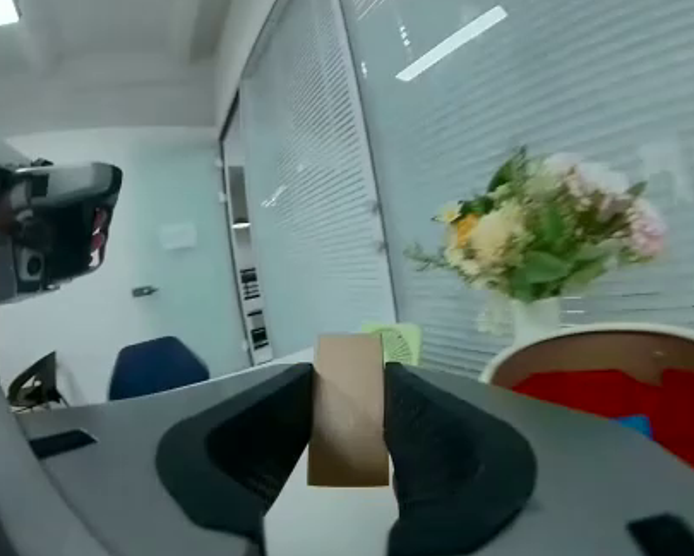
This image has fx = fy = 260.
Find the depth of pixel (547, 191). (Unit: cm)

approximately 19.5 centimetres

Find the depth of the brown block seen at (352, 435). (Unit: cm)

approximately 10.1 centimetres

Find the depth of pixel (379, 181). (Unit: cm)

approximately 58.3 centimetres

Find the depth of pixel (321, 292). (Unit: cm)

approximately 90.6 centimetres

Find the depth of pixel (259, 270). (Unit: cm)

approximately 147.2 centimetres

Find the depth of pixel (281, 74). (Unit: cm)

approximately 91.2 centimetres

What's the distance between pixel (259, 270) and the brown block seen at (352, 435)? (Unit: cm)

approximately 146.7 centimetres

